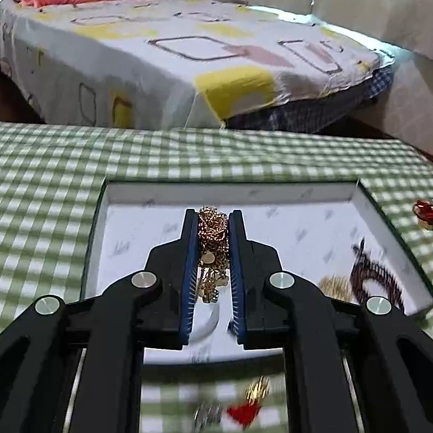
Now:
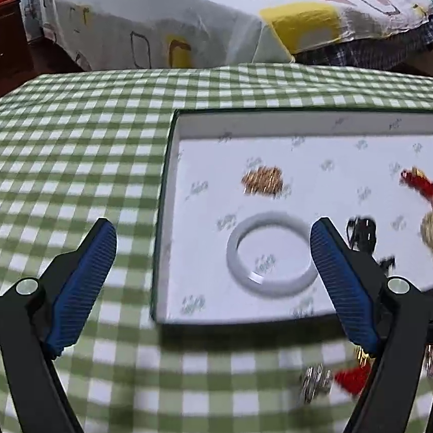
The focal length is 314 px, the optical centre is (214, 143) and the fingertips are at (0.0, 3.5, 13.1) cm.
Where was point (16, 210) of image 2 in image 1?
out of view
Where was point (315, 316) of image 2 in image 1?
[210, 362]
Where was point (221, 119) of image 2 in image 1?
[145, 189]
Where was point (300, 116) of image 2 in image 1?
[216, 188]
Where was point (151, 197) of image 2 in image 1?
[81, 255]
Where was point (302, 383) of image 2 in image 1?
[198, 414]
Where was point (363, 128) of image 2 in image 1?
[276, 197]
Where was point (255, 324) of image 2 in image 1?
[160, 366]
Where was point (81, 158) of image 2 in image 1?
[24, 214]
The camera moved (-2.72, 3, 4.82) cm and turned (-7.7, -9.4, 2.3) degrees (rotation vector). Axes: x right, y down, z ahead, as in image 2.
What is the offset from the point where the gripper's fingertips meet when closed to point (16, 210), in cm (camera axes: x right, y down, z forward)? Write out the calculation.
Same point in image 1: out of view, so can't triangulate
Depth by eye ≈ 24.4 cm
Right of the camera ≈ -18.4 cm
Down from the camera ≈ 6.2 cm
From the fingertips = (right, down, depth) − fingertips = (-18.4, 6.2, 24.4) − (0.0, 3.5, 13.1) = (-18.4, 2.7, 11.3) cm
Between the fingers? no
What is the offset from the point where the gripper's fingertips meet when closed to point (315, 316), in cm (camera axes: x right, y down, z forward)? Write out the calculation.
Same point in image 1: (210, 362)
Lens distortion: too large to triangulate
Depth by eye ≈ 14.7 cm
Right of the camera ≈ 5.5 cm
Down from the camera ≈ 9.5 cm
From the fingertips = (right, down, depth) − fingertips = (5.5, 9.5, 14.7) − (0.0, 3.5, 13.1) = (5.5, 6.0, 1.6) cm
Between the fingers? no
